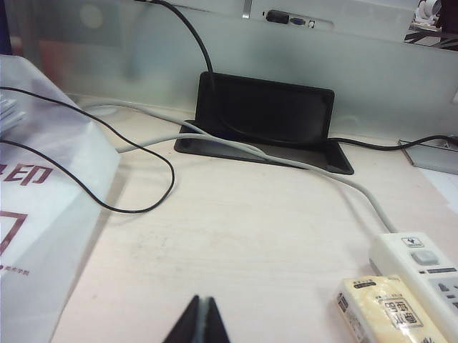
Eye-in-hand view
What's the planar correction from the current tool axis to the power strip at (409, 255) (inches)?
Right: 6.4 inches and down: 4.9 inches.
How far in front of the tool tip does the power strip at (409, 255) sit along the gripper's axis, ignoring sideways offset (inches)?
6.0 inches.
